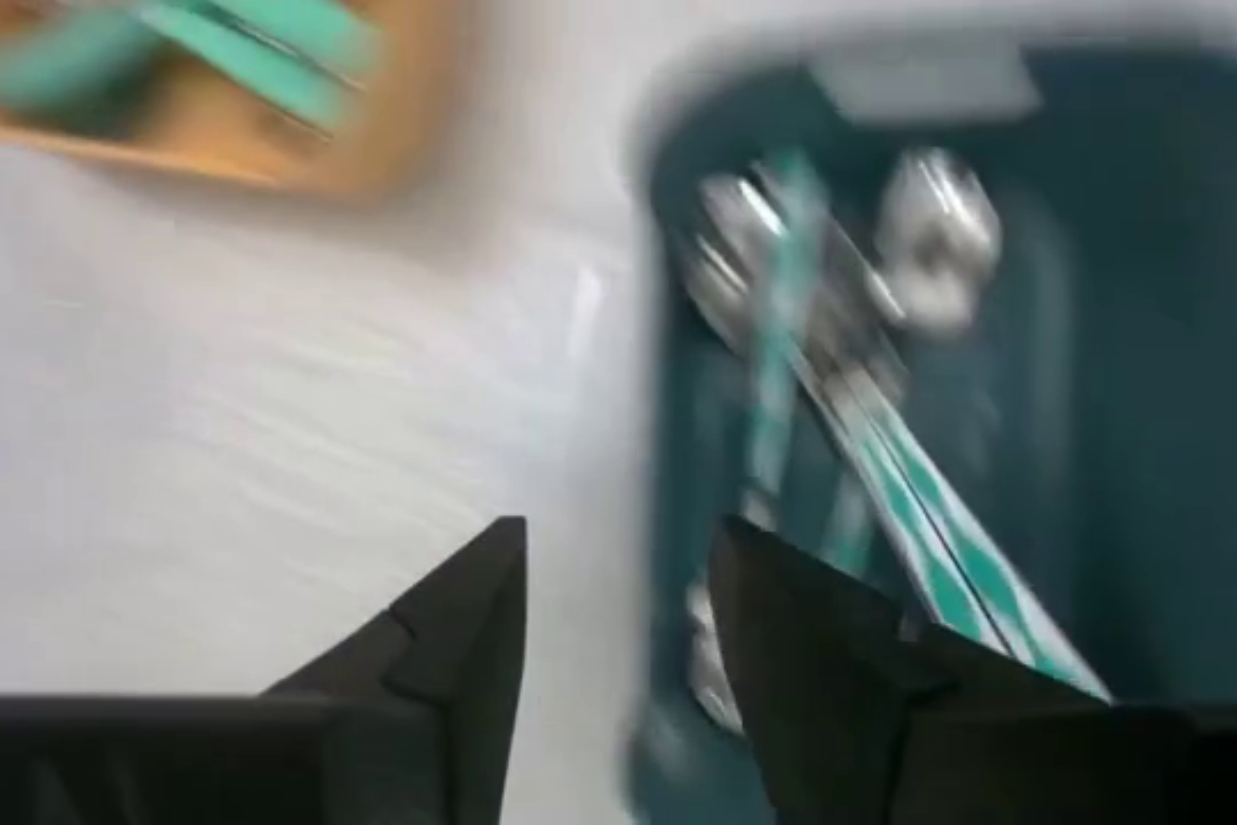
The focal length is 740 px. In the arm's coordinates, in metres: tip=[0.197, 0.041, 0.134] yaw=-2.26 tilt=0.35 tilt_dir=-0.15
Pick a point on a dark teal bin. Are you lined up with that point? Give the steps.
Dark teal bin: at (1160, 299)
Going straight down, the gripper lands at: (654, 446)
Error right in the image ~ 0.132 m
Error up in the image ~ 0.044 m
Image right, in the arm's axes = (cos(yaw), sin(yaw)) = (cos(-2.26), sin(-2.26)) = (-0.636, -0.772)
Image up, in the arm's axes = (-sin(yaw), cos(yaw)) = (0.772, -0.636)
Move = error right * image right + error up * image up = 0.132 * (-0.636, -0.772) + 0.044 * (0.772, -0.636) = (-0.050, -0.130) m
Target = tip + move = (0.197, 0.041) + (-0.050, -0.130) = (0.147, -0.089) m
Length of the move = sqrt((-0.050)**2 + (-0.130)**2) = 0.139 m
Lined up (within 0.02 m)? 0.139 >= 0.02, so no
